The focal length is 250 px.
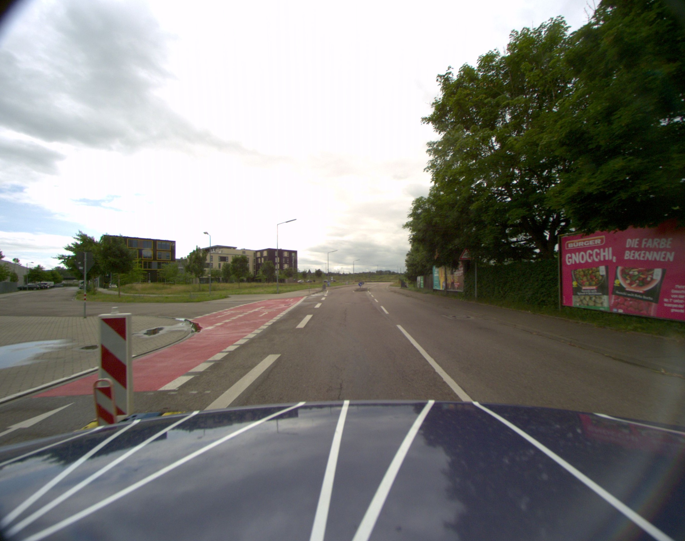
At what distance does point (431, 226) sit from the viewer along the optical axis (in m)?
16.1

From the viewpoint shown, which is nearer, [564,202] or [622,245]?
[564,202]

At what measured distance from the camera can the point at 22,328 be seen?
10.3 m

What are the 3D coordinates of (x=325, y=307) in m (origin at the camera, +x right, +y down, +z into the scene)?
(-1.01, 2.28, 15.36)

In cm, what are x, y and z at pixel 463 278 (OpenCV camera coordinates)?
(869, 61, 1789)

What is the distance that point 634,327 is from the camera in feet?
22.0

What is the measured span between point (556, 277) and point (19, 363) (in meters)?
16.3

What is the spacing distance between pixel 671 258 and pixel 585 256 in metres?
2.23

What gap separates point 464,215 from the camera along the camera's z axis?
1337 cm

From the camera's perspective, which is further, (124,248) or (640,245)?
(124,248)

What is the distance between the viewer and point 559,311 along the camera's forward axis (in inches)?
364

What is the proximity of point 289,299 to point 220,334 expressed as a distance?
563 inches

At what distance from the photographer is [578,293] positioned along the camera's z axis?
8513 millimetres

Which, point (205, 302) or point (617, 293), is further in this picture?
point (205, 302)

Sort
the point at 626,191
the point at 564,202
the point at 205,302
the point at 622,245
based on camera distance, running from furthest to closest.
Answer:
the point at 205,302 > the point at 622,245 > the point at 564,202 > the point at 626,191

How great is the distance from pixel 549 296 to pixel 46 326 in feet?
68.9

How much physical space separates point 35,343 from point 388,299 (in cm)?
1923

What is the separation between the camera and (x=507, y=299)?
12.3 meters

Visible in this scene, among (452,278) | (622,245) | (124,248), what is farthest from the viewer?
(124,248)

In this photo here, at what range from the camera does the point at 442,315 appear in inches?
450

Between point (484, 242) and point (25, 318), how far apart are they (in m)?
23.8

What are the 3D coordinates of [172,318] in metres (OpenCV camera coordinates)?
(-8.41, 2.40, 12.57)

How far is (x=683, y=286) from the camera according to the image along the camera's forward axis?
5790 millimetres
